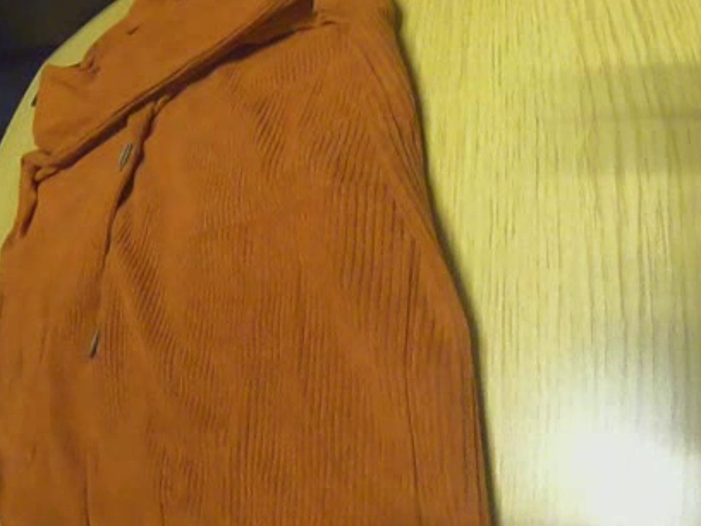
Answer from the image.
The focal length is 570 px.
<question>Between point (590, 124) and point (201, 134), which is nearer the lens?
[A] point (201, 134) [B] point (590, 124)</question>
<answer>[B] point (590, 124)</answer>
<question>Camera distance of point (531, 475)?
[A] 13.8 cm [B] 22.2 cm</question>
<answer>[A] 13.8 cm</answer>
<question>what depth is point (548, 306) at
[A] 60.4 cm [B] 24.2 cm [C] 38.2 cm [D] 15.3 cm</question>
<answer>[D] 15.3 cm</answer>
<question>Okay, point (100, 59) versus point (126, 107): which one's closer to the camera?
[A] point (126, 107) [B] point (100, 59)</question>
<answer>[A] point (126, 107)</answer>
